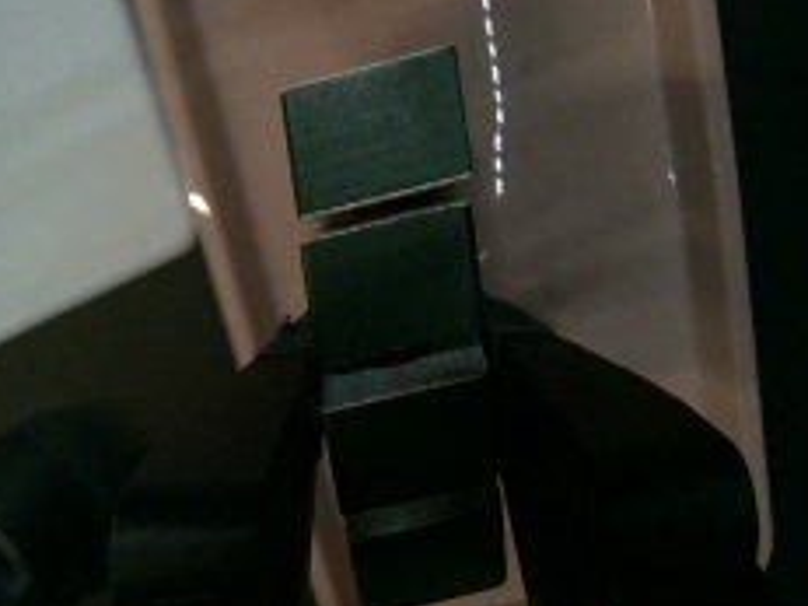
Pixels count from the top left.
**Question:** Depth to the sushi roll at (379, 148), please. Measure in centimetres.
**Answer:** 9.8 cm

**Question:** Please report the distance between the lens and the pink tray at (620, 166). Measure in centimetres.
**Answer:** 17.0 cm

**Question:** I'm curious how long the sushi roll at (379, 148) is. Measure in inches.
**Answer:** 1.3 in

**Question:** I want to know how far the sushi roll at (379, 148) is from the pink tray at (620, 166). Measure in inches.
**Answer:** 4.2 in

